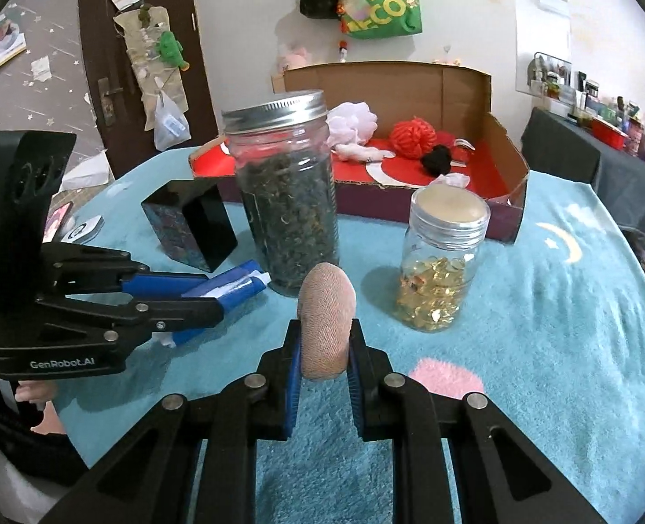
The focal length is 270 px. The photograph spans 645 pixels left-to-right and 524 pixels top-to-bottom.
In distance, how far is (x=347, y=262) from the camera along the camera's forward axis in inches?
8.17

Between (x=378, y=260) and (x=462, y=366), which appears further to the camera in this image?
(x=378, y=260)

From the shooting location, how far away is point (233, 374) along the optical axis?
14.4 centimetres

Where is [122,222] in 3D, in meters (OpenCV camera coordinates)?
(-0.299, -0.058, 0.322)

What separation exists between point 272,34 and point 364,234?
147.1cm

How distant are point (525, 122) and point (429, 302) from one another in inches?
51.90

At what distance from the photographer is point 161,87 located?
1035mm

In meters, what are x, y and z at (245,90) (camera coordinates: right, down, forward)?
(-0.458, -1.023, 1.343)

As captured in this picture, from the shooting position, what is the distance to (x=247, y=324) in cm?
17.3

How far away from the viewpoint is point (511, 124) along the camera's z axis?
0.915m

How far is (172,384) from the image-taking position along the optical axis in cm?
13.8

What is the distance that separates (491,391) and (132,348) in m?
0.181

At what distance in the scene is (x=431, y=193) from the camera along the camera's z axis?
124 mm

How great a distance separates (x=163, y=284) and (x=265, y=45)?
1542 mm

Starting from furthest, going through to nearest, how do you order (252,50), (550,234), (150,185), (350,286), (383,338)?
(252,50), (150,185), (550,234), (383,338), (350,286)

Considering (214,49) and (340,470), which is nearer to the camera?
(340,470)

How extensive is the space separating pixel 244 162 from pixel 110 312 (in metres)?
0.100

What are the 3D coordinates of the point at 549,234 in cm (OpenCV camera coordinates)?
(23.3, -2.8, 20.6)

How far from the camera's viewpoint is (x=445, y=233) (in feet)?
0.364

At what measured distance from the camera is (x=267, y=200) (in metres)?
0.138

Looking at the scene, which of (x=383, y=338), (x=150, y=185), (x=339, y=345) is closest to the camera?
(x=339, y=345)

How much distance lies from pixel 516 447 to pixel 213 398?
0.294ft

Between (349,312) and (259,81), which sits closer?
(349,312)
